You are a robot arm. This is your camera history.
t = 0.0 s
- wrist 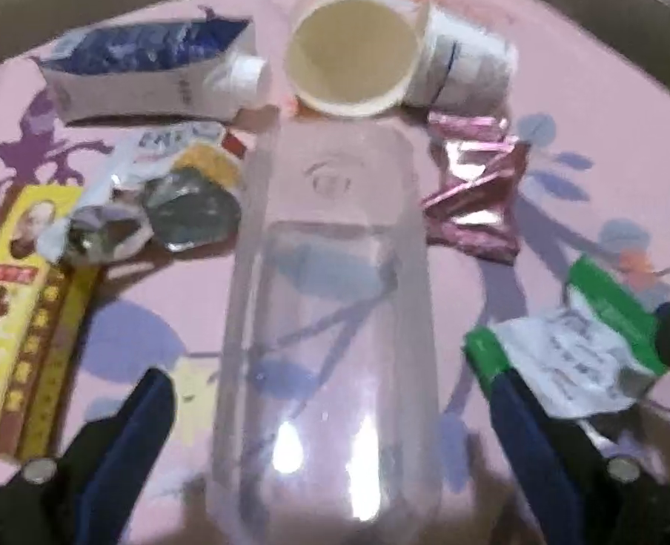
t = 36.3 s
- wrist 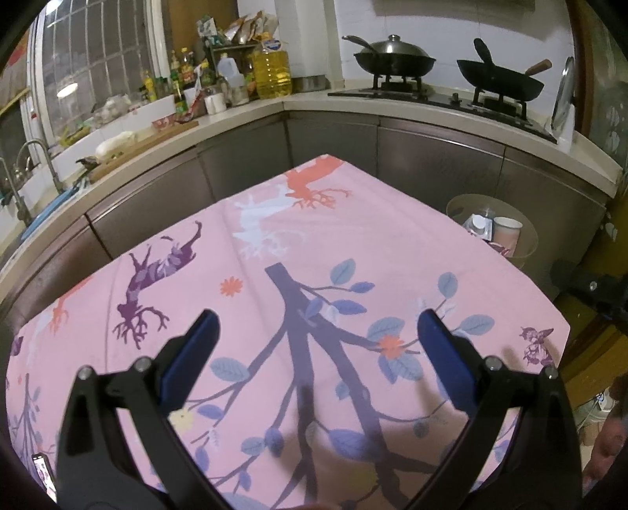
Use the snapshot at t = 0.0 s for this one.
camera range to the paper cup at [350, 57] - 224 mm
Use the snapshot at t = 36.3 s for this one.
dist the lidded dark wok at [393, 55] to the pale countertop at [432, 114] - 286 mm
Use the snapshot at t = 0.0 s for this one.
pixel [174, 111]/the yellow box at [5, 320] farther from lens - pixel [174, 111]
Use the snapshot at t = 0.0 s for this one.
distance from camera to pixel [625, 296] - 166 mm
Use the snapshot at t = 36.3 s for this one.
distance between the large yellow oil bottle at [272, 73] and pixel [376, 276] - 1026 mm
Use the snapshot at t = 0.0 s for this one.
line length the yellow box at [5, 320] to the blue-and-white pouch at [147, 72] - 142 mm
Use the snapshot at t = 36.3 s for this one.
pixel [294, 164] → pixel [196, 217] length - 596 mm
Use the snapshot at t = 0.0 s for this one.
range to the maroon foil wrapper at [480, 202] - 202 mm
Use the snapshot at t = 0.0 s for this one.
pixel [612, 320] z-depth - 165 mm
